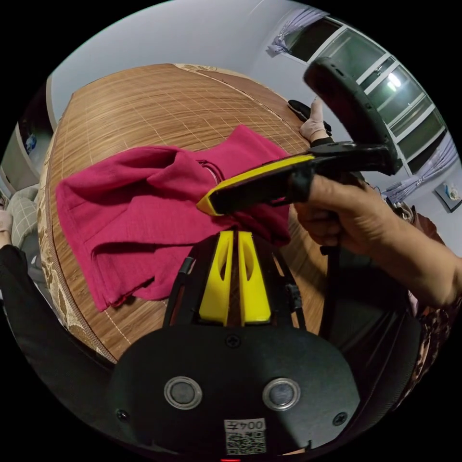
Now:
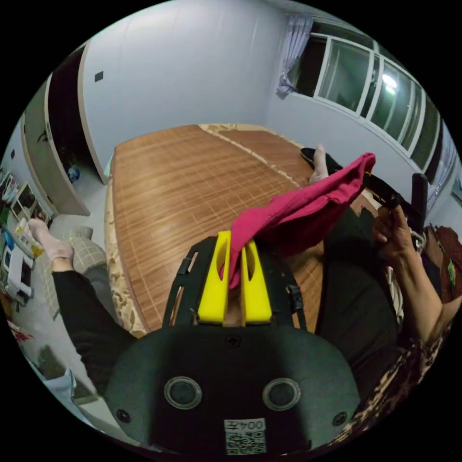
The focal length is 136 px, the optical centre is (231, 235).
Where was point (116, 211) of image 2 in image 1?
[55, 147]
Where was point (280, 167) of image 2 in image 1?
[268, 107]
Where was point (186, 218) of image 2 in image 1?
[145, 134]
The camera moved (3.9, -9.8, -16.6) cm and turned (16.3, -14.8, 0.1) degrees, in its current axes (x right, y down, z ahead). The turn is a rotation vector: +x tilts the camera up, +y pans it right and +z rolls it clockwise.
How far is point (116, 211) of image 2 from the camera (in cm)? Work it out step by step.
Match in image 1: (55, 147)
Lens distortion: too large to triangulate
Estimated depth ≈ 47.1 cm
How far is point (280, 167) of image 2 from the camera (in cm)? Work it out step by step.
Match in image 1: (268, 107)
Lens distortion: too large to triangulate
Estimated depth ≈ 85.6 cm
